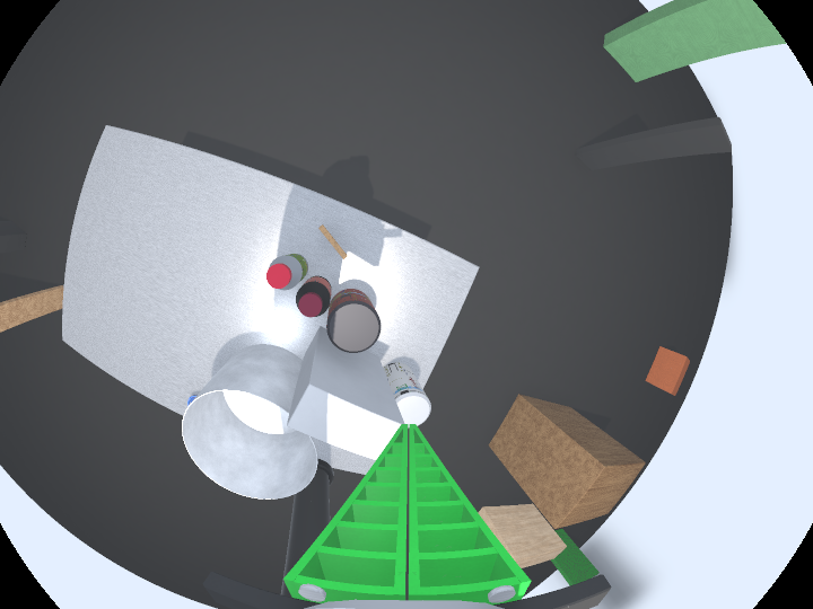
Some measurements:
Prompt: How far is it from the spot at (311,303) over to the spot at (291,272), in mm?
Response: 47

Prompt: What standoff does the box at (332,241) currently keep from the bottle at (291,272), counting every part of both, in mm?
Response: 49

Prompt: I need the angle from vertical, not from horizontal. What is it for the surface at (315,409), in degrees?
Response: 90

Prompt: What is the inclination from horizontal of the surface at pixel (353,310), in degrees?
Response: 1

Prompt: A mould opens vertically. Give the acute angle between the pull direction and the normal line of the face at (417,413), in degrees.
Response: 0

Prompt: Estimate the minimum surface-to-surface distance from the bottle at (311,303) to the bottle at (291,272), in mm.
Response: 6

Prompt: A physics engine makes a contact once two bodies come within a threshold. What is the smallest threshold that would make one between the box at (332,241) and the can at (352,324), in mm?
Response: 51

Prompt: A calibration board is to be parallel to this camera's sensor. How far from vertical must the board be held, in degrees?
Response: 72

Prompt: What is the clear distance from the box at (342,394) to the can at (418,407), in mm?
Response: 16

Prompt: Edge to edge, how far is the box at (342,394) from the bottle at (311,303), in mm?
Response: 37

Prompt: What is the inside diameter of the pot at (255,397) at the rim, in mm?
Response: 196

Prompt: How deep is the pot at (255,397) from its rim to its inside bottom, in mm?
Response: 169

